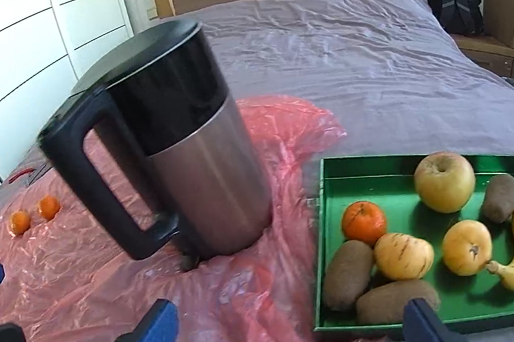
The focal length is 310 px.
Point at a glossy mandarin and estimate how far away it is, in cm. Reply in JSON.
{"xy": [364, 222], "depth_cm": 28.7}
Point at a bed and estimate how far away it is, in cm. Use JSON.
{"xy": [349, 48], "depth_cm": 75.3}
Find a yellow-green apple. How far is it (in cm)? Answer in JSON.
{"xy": [444, 181], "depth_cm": 28.4}
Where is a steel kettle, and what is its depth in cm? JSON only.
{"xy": [200, 167], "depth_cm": 25.6}
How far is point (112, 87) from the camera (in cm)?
17.6
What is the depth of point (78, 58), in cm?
117.2
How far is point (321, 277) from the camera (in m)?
0.262
